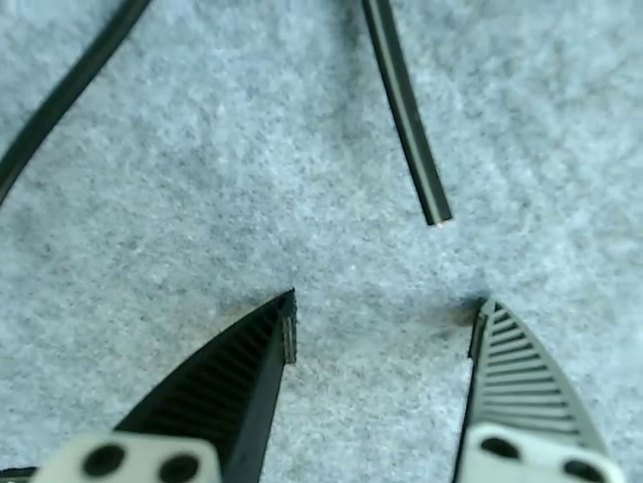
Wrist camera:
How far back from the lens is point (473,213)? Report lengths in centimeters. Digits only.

10.2

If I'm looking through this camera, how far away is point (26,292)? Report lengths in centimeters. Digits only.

13.0

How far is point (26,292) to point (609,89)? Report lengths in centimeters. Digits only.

15.1

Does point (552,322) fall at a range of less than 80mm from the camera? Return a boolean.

False

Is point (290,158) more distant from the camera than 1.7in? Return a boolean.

True

